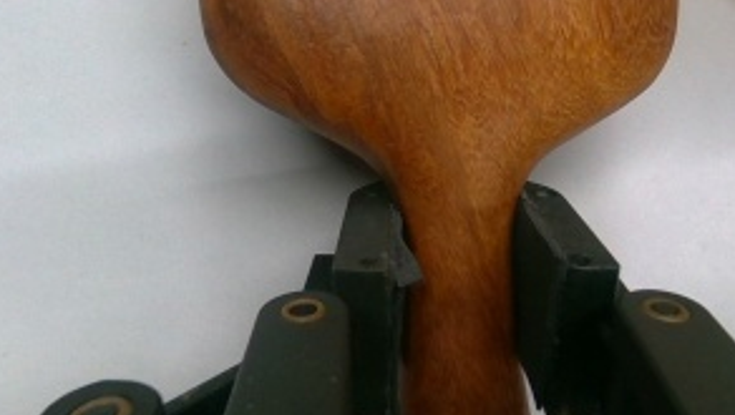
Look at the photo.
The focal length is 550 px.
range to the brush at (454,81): 8.1 centimeters
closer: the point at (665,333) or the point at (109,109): The point at (665,333)
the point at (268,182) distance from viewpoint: 11.7 centimeters
